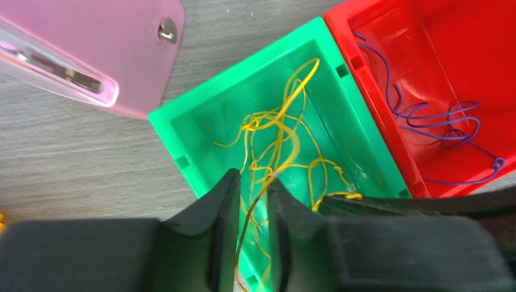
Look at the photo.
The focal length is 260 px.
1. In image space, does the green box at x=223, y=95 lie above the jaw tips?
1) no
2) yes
2
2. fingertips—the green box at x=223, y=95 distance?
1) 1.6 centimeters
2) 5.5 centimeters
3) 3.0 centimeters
2
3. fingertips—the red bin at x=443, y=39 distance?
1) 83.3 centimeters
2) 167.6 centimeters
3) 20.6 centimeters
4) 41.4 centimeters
3
